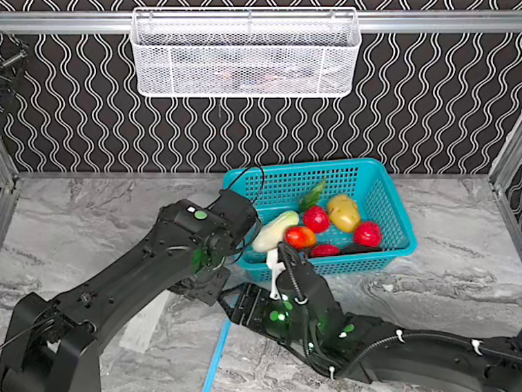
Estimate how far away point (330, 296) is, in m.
0.690
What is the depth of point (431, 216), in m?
1.162
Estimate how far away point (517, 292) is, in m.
1.031
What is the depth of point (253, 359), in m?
0.941
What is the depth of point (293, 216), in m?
1.096
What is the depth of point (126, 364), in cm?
93.8
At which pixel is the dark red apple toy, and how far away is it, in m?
(317, 220), 1.079 m
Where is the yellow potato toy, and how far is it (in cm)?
(342, 212), 110.3 cm
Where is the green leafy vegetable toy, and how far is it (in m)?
(311, 200), 1.116 m
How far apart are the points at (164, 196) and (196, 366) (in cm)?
42.9
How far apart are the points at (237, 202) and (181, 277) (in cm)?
15.7
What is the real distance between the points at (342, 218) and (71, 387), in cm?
75.3
